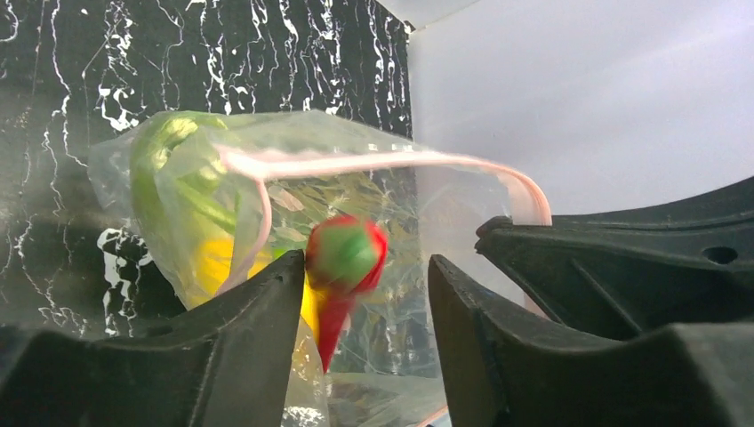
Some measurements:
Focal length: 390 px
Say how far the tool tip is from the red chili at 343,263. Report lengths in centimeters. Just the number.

1.3

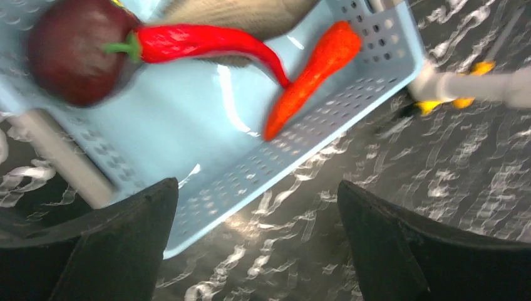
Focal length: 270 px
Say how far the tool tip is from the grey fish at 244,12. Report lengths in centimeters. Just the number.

16.1

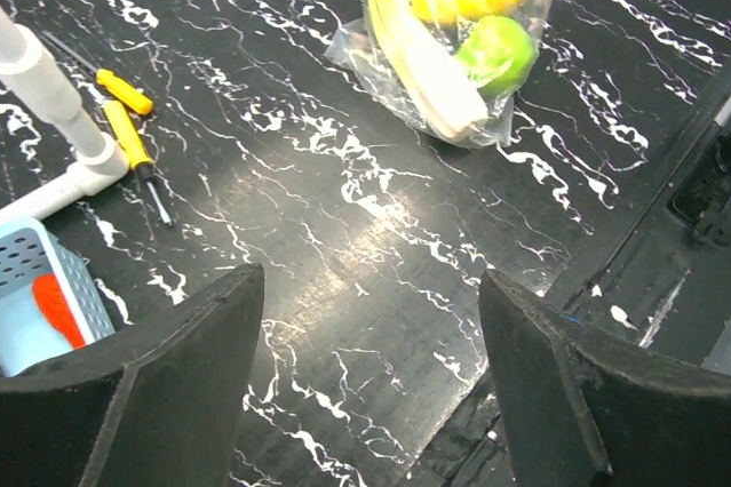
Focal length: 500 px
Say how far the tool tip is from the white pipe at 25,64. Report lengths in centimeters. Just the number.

30.4

